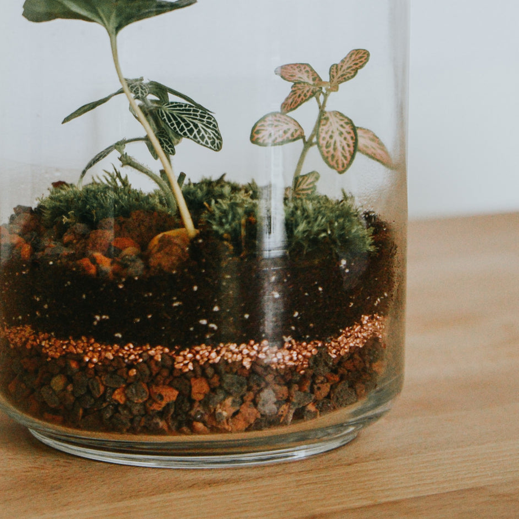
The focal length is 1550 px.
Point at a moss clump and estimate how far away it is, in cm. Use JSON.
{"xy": [218, 211], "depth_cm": 42.4}
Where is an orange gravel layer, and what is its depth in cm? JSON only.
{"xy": [196, 353], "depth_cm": 41.6}
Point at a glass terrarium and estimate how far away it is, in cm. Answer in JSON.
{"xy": [198, 112], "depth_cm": 42.9}
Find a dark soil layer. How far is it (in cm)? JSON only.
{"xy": [179, 290], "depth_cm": 41.8}
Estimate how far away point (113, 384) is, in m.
0.42
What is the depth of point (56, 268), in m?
0.43
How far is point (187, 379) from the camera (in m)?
0.41
